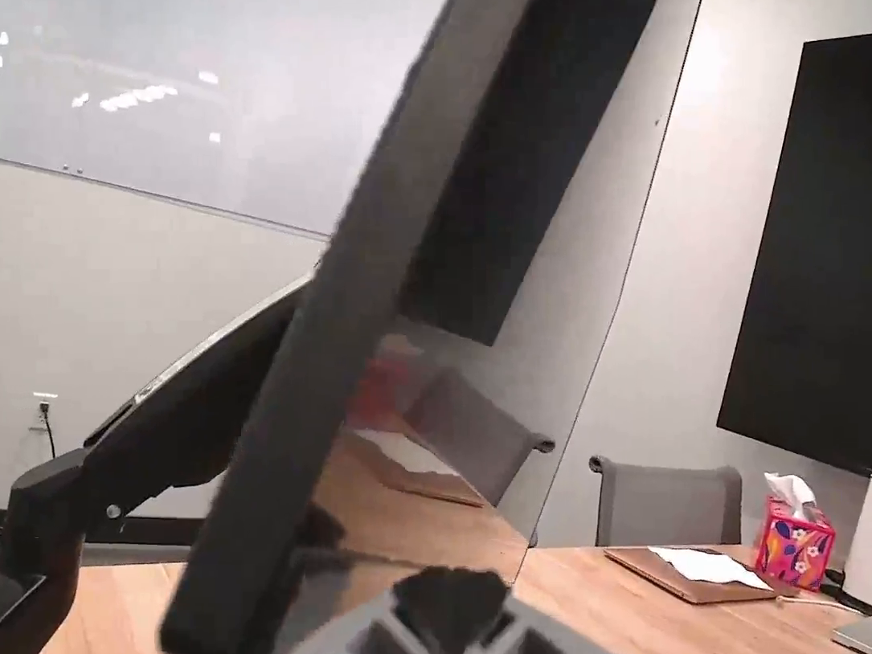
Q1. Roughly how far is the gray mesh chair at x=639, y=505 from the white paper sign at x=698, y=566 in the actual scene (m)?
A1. 0.222

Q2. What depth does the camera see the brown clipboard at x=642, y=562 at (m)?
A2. 1.333

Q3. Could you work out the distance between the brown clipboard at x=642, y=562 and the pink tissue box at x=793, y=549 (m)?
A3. 0.308

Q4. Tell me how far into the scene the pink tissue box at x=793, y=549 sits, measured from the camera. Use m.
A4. 1.405

